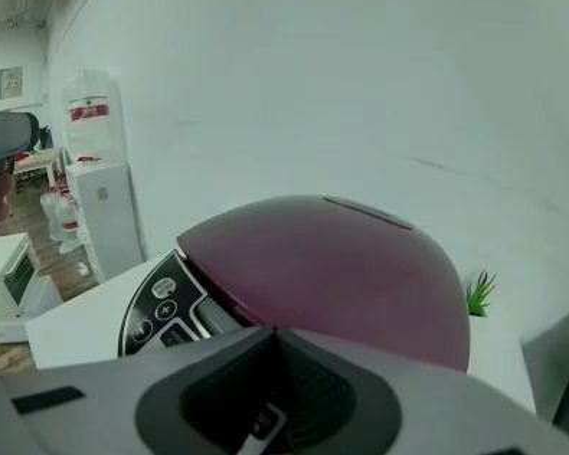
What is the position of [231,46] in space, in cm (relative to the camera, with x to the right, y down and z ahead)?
(-14.3, -49.5, 47.7)

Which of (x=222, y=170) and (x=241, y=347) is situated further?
(x=222, y=170)

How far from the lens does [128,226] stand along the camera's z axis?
107.4 centimetres

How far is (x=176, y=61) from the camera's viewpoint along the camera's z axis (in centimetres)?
58.3

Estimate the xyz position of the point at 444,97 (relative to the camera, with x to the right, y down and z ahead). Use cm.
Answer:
(29.4, -23.4, 30.9)

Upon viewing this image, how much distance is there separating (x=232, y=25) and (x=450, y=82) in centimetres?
55.2

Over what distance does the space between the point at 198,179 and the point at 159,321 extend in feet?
2.20

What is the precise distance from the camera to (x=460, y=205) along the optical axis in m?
0.36

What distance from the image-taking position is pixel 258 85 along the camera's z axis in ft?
1.59

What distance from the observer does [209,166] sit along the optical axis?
66.2 centimetres

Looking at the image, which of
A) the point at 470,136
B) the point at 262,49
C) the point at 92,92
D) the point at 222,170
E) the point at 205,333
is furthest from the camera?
the point at 92,92

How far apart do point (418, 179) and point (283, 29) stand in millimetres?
455

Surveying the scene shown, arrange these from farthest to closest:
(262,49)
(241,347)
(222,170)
(222,170) > (262,49) > (241,347)

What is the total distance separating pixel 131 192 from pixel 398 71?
1259 mm

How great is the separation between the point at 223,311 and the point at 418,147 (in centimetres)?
43.0

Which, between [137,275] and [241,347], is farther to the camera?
[137,275]

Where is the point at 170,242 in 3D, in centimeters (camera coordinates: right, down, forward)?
(-53.9, 7.5, 95.7)

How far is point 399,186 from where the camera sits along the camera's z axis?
0.41 metres

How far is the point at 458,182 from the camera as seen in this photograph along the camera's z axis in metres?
0.34

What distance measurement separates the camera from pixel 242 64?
0.48 metres

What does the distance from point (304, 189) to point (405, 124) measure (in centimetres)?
26.4

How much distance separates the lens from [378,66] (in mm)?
347

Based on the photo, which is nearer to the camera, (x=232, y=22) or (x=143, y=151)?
(x=232, y=22)
